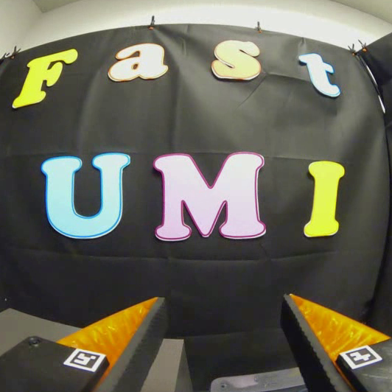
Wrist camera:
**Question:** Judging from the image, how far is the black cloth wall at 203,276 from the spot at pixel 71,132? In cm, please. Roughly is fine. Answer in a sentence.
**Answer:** The direct distance between the black cloth wall at 203,276 and the spot at pixel 71,132 works out to 74 cm.

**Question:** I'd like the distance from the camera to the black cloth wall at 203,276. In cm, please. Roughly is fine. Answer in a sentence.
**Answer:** The black cloth wall at 203,276 sits 76 cm from the camera.

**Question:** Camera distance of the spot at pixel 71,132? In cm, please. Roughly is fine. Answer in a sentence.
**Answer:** The range from the camera to the spot at pixel 71,132 is 76 cm.

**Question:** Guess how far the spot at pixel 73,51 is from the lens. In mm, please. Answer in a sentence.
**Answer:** The depth of the spot at pixel 73,51 is 760 mm.

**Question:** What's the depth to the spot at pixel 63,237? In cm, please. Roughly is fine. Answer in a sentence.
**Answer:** From the lens, the spot at pixel 63,237 is about 74 cm away.

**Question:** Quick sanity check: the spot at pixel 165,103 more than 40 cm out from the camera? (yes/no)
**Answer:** Yes.

